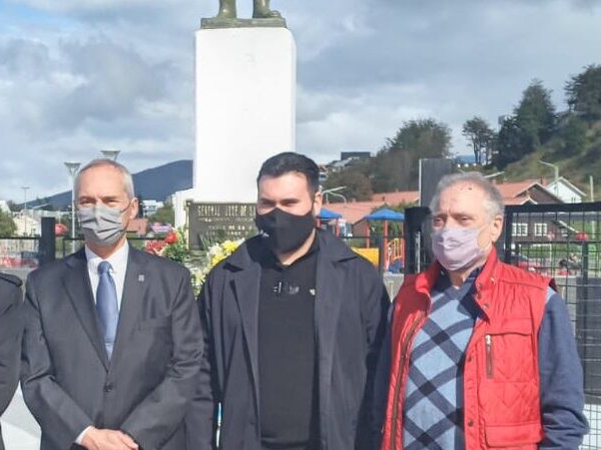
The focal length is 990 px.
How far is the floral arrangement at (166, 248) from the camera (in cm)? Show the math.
Edge pixels: (143, 248), (188, 248)
Real size ≈ 36.4 cm
Size in pixels = 188 − 143 = 45 px
Depth = focal length × real size ÷ size in pixels = 990 × 36.4 ÷ 45 = 800.8 cm
